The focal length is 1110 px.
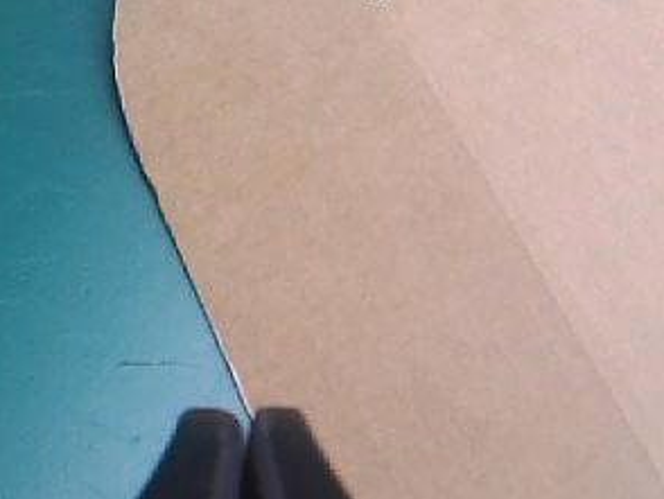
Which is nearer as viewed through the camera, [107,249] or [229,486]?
[229,486]

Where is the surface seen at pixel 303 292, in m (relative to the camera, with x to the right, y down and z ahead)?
(-0.009, 0.013, 0.350)

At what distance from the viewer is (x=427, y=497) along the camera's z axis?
0.323 metres

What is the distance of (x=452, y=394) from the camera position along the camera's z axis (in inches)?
13.02

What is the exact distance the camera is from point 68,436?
1.095ft

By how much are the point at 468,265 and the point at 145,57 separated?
5.41 inches

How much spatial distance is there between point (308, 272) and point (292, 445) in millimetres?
242

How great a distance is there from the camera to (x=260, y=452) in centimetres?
10.6

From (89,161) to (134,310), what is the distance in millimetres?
58

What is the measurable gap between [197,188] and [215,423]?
0.852 feet

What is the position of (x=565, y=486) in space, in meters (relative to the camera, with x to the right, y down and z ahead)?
(0.063, 0.065, 0.318)

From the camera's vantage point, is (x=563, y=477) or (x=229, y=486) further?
(x=563, y=477)

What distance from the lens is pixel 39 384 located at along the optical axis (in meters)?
0.339

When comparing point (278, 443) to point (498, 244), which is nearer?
point (278, 443)

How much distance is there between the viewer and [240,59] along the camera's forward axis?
38.0 cm

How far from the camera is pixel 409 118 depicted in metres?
0.361

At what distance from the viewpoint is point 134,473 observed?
1.089 ft

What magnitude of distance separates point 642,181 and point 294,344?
0.115 metres

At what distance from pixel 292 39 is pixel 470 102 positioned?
0.065 meters

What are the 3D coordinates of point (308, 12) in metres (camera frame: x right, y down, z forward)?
(-0.008, -0.081, 0.380)

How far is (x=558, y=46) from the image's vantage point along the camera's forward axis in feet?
1.189
